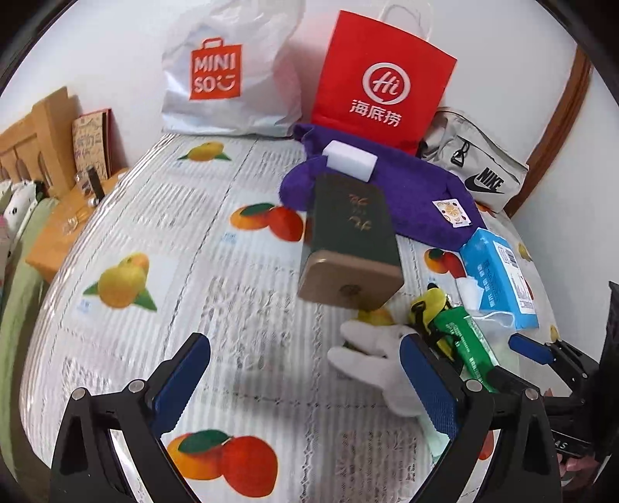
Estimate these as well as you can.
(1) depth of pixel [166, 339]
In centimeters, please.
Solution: around 16.2 centimeters
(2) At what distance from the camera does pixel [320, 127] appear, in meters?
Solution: around 0.369 meters
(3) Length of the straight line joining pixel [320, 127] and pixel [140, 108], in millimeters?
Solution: around 482 millimeters
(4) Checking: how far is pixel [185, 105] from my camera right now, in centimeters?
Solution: around 28.2 centimeters
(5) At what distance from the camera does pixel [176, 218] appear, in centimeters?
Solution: around 23.3 centimeters
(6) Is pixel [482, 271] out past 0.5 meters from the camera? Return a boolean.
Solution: false
